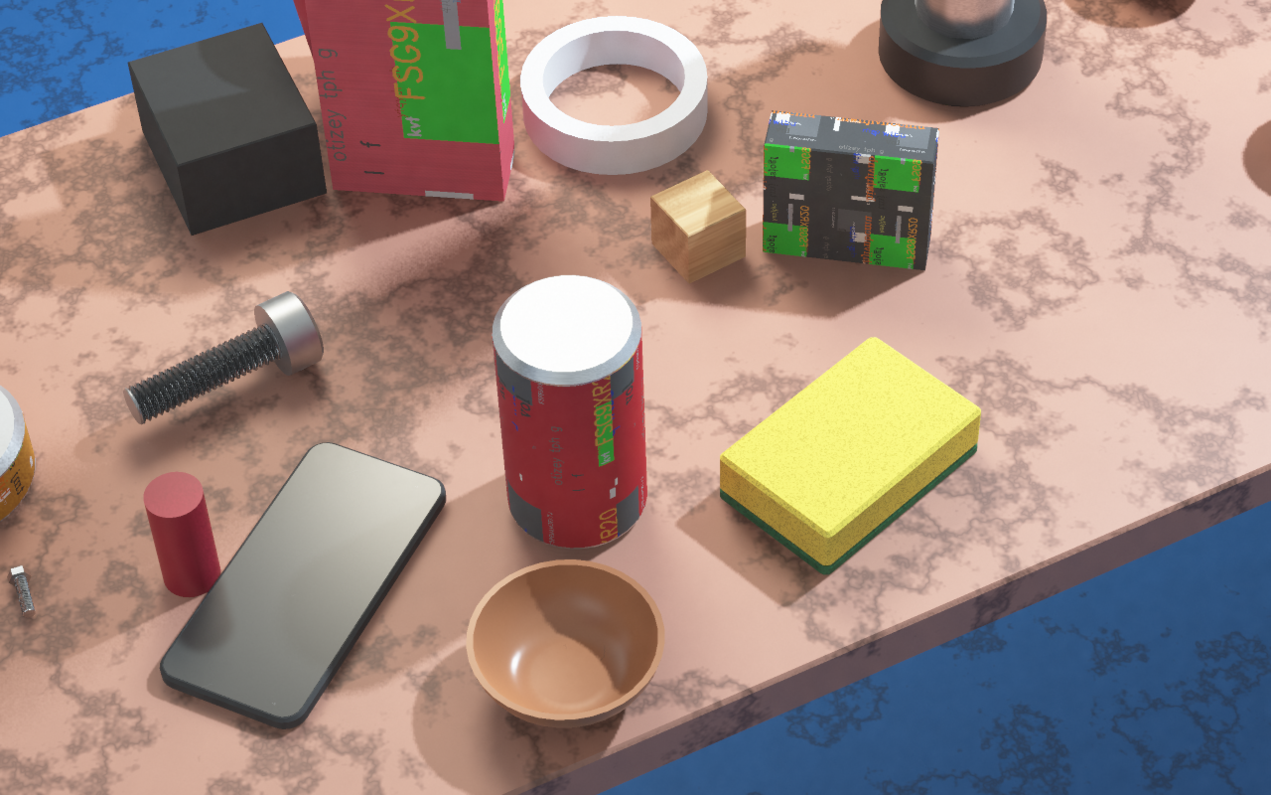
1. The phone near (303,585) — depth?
Around 4.1 feet
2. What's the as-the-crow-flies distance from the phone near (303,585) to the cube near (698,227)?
Around 0.9 feet
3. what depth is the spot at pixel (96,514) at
Around 4.2 feet
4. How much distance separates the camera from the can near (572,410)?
Around 3.9 feet
